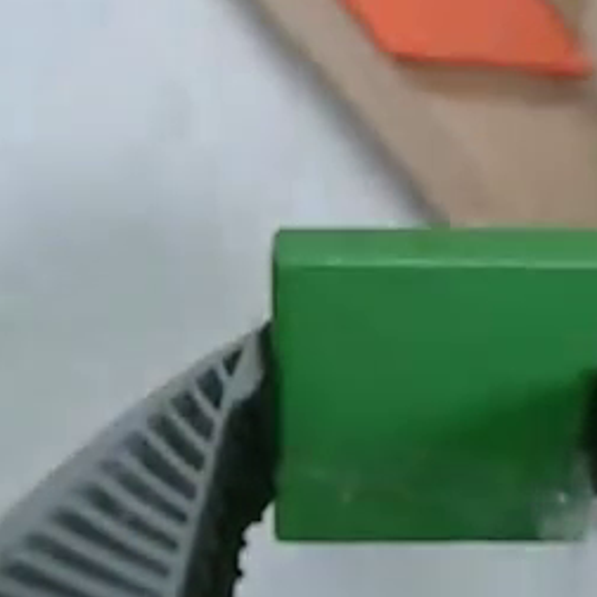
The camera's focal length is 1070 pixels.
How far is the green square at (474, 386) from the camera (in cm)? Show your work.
Real size ~ 3.4 cm
Endpoints: (280, 386), (591, 386)
Size in pixels = 591 - 280 = 311 px
Distance from the camera = focal length * real size / size in pixels = 1070 * 3.4 / 311 = 11.7 cm
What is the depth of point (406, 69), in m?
0.181
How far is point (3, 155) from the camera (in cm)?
18.8
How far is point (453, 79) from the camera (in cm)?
18.3
